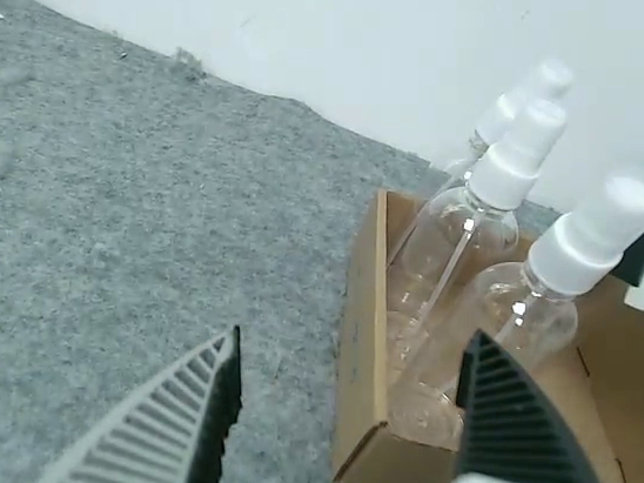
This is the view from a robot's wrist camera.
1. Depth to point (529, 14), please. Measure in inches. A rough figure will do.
18 in.
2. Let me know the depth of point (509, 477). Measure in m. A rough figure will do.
0.09 m.
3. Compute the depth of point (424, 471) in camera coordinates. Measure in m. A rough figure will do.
0.21 m.
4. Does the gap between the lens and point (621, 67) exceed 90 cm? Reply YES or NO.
NO.
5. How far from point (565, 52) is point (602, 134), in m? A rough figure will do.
0.08 m.
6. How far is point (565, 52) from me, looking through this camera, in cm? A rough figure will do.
46 cm.
